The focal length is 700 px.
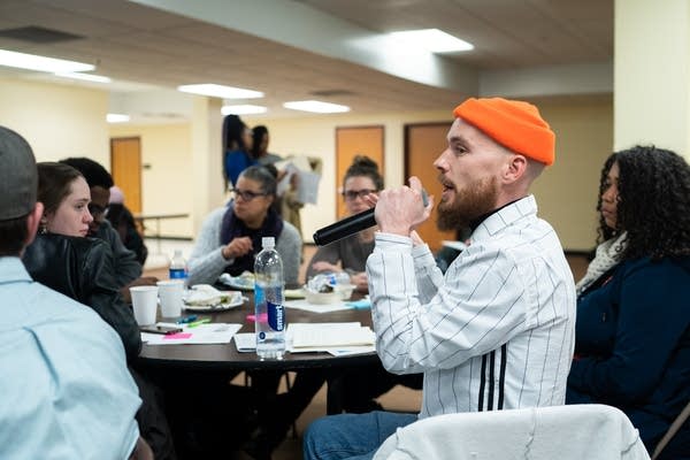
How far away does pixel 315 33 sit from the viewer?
6.25 meters

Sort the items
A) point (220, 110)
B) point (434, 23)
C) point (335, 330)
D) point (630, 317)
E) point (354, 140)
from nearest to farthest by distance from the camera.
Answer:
point (630, 317) → point (335, 330) → point (434, 23) → point (220, 110) → point (354, 140)

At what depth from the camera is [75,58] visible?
6.55m

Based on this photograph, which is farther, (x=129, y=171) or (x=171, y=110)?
(x=129, y=171)

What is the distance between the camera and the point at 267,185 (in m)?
3.30

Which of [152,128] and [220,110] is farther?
[152,128]

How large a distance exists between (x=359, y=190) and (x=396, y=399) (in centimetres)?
128

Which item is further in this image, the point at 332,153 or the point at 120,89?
the point at 332,153

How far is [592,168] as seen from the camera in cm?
1105

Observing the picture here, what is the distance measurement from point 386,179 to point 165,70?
6.20 metres

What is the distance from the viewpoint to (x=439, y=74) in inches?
346

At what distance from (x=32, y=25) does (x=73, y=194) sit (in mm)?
3768

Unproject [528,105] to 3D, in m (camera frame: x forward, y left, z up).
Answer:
(1.48, -0.39, 0.26)

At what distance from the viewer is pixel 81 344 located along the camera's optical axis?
3.10 feet

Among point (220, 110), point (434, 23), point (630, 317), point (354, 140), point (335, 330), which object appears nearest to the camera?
point (630, 317)

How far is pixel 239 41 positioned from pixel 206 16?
0.75 m

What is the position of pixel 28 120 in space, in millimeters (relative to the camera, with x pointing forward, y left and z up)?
(9211, 4182, 1450)

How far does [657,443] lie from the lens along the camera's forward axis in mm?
1909

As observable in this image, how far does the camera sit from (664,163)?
2.09 metres

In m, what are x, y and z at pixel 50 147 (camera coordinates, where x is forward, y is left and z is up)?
(9.34, 3.95, 1.10)

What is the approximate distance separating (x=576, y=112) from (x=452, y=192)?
33.7ft

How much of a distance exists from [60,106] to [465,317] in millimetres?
9442

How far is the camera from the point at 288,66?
7.03 metres
